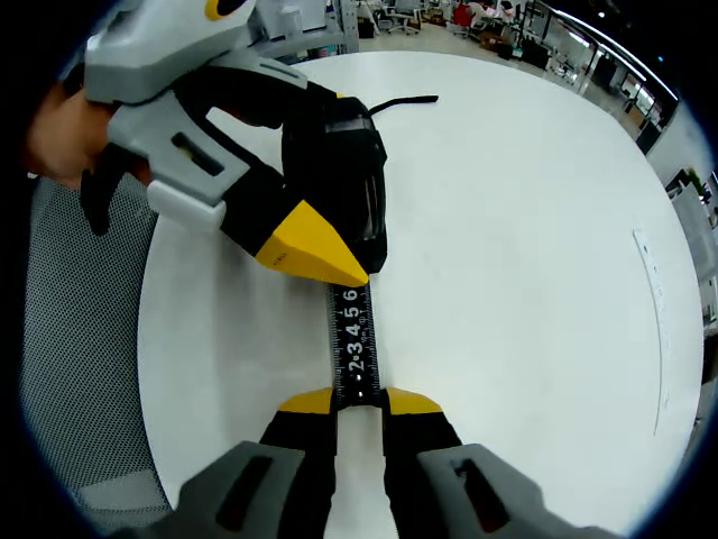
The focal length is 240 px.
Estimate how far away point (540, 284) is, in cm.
13.9
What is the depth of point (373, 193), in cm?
9.5
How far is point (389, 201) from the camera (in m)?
0.167
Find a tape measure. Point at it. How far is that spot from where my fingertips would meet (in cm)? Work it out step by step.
Where the fingertips would meet: at (370, 386), depth ≈ 12.5 cm
Tape measure: at (352, 341), depth ≈ 12.0 cm
Forward = object depth - fingertip depth = 12.0 - 12.5 = -0.5 cm
Right of the fingertips ≈ -1.0 cm
Down from the fingertips ≈ -2.9 cm
Total distance = sqrt(forward^2 + right^2 + down^2) = sqrt((-0.5)^2 + (-1.0)^2 + (-2.9)^2) = 3.1 cm
